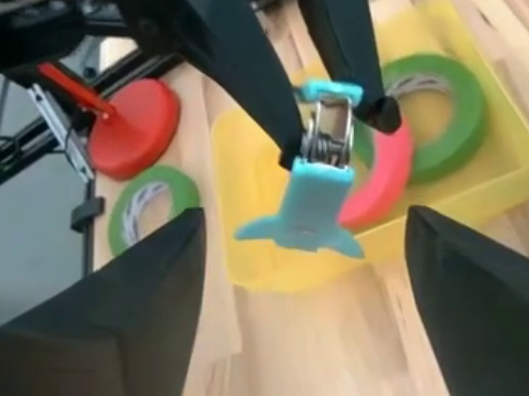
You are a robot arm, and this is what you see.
**Against the teal staple remover as a reference, what is the depth of the pink tape roll relative to the camera? Select farther or closer.
a) farther b) closer**
a)

**Imagine someone sliding the pink tape roll over to the yellow tray seen at (493,183). Right or left, in the image?
a) right b) left**
a)

**In the wrist camera image, does the yellow tray seen at (493,183) need to be moved right or left to be at the teal staple remover?
a) left b) right**
a)

**Is the yellow tray seen at (493,183) supposed to come closer to the camera or go farther from the camera to get to the teal staple remover?
a) farther b) closer**
b)

